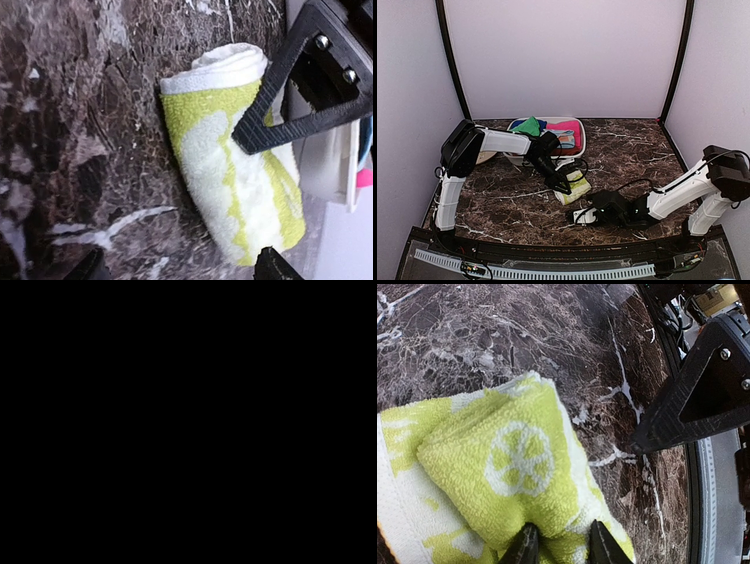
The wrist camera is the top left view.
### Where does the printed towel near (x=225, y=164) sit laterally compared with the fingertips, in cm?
My estimate is 2.0 centimeters right.

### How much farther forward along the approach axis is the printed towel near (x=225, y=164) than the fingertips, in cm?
Something like 4.4 centimeters.

